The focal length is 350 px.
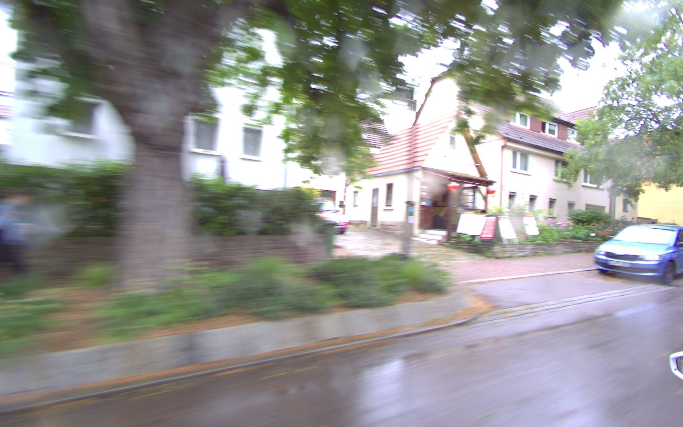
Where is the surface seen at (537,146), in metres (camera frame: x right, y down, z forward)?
(11.37, -3.70, 20.41)

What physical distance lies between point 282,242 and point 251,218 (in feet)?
3.10

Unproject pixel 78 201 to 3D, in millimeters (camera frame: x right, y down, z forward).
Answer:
(-5219, -222, 7057)

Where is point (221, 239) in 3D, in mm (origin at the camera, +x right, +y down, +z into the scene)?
(-2657, 558, 7836)

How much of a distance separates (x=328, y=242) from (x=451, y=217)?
957 cm

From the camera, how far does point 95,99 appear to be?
4174 mm

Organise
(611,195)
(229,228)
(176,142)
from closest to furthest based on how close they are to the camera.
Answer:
(176,142) → (229,228) → (611,195)

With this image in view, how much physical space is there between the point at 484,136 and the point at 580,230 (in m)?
13.4

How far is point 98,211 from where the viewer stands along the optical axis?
273 inches

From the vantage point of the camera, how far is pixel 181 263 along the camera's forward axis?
4628 mm

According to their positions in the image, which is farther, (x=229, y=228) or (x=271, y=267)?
(x=229, y=228)

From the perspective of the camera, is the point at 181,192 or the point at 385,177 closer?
the point at 181,192

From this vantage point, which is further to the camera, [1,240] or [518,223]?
[518,223]

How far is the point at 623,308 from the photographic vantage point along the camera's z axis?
9370 millimetres

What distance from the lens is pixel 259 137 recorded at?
41.4 feet

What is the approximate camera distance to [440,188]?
20.0 m

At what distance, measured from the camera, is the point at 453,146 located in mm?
16974

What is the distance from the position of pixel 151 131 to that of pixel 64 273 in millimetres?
4290

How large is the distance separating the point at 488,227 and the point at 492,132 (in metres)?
6.52

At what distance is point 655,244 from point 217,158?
12076 mm

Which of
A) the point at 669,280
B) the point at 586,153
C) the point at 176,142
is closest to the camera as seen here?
the point at 176,142

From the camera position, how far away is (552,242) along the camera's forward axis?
14.5 metres

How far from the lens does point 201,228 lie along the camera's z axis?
8.00 metres
